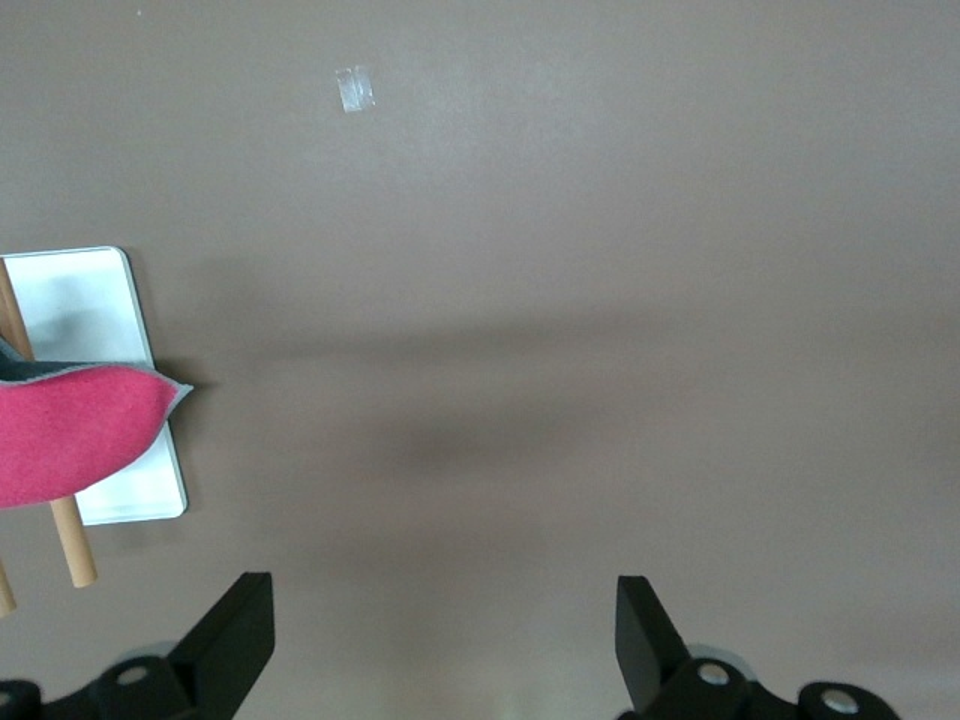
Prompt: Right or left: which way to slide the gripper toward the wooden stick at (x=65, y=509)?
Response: Easy: left.

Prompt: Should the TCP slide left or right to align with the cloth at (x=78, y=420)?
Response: The cloth at (x=78, y=420)? left.

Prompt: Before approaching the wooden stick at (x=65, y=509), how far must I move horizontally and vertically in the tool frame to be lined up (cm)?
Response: Move 29.0 centimeters left and 6.1 centimeters down.

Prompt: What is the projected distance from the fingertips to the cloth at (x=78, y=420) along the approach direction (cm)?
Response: The cloth at (x=78, y=420): 24.2 centimeters.

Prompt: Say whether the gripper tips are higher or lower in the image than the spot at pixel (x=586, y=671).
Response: In the image, the gripper tips appear higher than the spot at pixel (x=586, y=671).

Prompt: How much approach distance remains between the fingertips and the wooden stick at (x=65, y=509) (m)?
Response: Still 0.243 meters.

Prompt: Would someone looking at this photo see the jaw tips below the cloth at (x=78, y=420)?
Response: Yes.

